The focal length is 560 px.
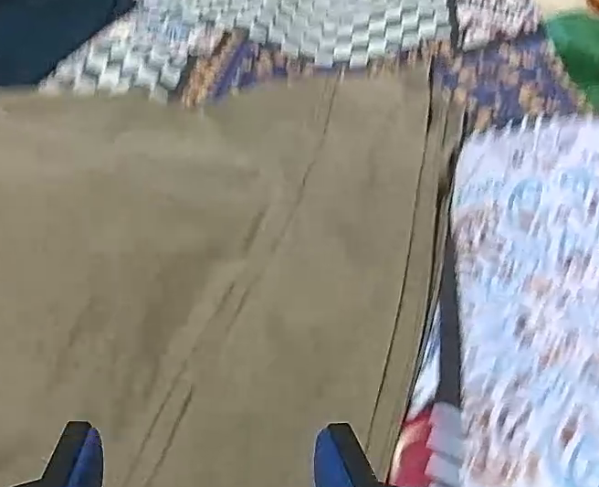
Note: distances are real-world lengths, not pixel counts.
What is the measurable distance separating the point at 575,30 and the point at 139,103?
1.052 feet

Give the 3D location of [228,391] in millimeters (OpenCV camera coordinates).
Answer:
(-24, 51, 188)

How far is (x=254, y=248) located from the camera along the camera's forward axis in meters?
0.246

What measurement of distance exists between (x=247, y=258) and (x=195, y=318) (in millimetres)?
43

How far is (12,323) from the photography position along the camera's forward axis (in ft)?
0.590

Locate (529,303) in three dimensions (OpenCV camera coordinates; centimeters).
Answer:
(9.4, 2.2, 21.5)

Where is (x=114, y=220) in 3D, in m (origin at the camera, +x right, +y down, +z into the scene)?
(-0.079, -0.011, 0.234)

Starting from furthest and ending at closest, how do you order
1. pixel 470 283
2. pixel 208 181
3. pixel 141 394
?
pixel 208 181
pixel 470 283
pixel 141 394

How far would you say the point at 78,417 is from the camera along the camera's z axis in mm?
161

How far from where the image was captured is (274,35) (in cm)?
46.7

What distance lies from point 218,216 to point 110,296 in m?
0.073

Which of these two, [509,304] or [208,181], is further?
[208,181]

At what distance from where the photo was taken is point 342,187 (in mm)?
275

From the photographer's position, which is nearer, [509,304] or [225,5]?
[509,304]

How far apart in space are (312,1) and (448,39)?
6.39 inches

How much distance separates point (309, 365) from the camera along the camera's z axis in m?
0.202

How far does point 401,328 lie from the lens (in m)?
0.213

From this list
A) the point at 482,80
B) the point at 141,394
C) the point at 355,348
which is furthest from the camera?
the point at 482,80

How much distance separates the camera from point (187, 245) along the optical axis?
0.238 m

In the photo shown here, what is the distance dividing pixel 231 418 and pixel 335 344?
51 mm

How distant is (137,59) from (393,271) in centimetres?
26.1

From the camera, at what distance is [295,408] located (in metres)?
0.188

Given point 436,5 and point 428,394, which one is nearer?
point 428,394
